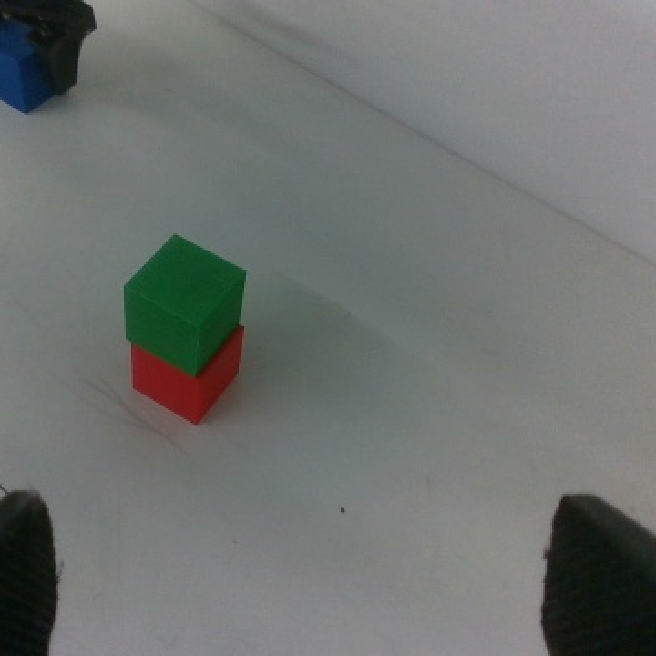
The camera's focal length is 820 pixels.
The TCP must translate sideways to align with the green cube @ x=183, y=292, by 4.8 centimetres to the left.
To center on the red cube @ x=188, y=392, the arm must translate left.
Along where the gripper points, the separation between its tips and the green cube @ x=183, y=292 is 32.8 centimetres.
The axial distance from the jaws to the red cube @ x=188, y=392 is 35.0 centimetres.
